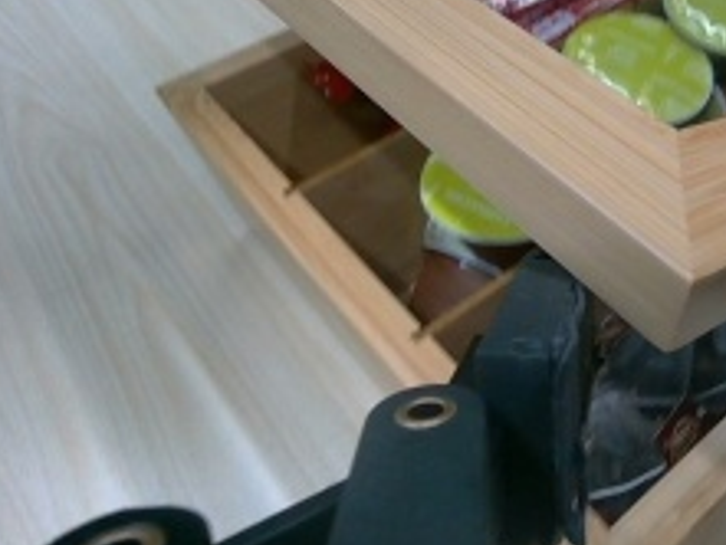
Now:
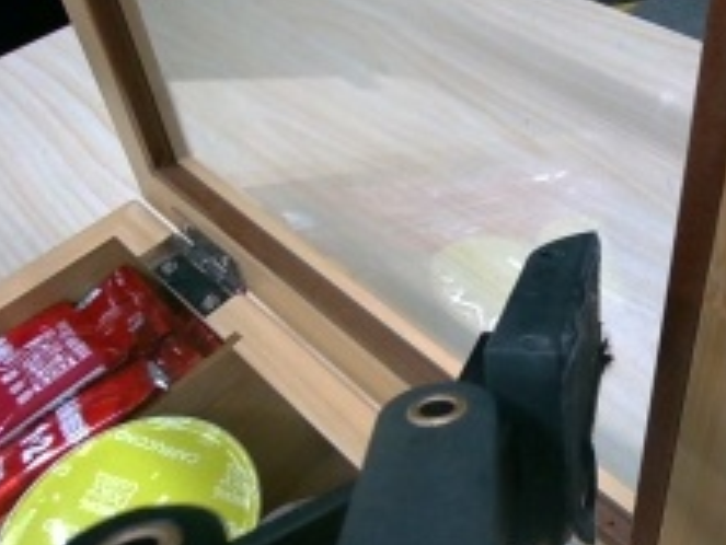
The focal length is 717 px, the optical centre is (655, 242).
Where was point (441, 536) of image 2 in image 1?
on the gripper
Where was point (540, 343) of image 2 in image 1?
on the gripper
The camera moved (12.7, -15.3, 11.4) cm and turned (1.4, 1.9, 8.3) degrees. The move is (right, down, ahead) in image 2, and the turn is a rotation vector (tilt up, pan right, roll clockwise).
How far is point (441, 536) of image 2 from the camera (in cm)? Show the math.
In image 1: it moves with the camera, so can't triangulate
Depth by eye ~ 5.3 cm
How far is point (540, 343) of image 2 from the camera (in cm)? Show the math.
In image 1: it moves with the camera, so can't triangulate
Depth by eye ~ 7.3 cm
